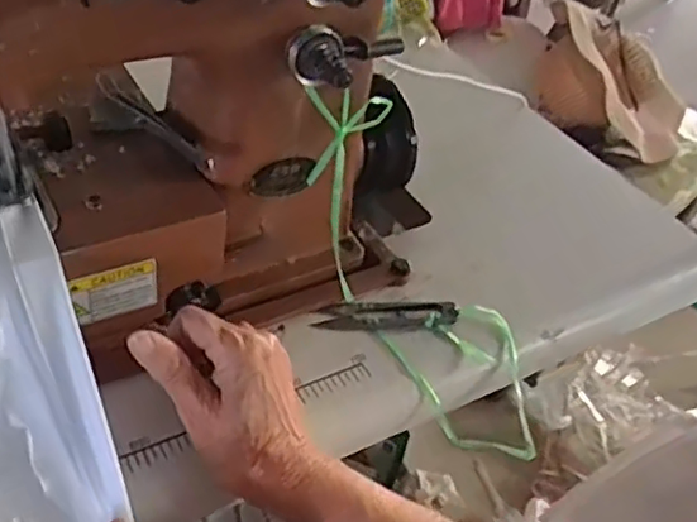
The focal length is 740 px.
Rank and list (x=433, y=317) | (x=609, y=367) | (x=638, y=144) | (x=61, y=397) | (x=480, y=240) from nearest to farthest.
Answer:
(x=61, y=397) → (x=433, y=317) → (x=480, y=240) → (x=638, y=144) → (x=609, y=367)

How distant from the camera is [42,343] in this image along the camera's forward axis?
37.8 cm

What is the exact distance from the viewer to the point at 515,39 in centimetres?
130.2

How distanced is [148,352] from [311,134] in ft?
0.57

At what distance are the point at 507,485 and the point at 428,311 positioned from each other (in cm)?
88.5

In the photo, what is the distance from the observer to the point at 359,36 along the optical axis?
435mm

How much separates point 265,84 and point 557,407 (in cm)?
107.2

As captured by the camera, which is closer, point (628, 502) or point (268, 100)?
point (268, 100)

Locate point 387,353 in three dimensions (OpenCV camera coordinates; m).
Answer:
(0.025, 0.061, 0.497)

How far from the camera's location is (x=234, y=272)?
50.3cm

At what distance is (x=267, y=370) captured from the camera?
39.9 centimetres

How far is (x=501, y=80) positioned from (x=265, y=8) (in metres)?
0.94

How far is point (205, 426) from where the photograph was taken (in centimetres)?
38.8

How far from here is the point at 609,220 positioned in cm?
69.9

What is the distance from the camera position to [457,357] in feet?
1.69

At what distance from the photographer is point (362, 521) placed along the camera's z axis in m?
0.39

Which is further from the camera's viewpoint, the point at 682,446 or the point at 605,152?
the point at 605,152

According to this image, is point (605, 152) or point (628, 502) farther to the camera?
point (605, 152)

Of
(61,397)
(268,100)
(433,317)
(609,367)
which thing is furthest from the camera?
(609,367)

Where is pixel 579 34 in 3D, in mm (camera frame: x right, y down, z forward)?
(353, -348, 1165)

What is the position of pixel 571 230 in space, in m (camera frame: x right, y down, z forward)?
(0.203, -0.028, 0.699)

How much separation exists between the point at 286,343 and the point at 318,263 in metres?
0.06

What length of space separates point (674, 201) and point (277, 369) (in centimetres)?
103.9
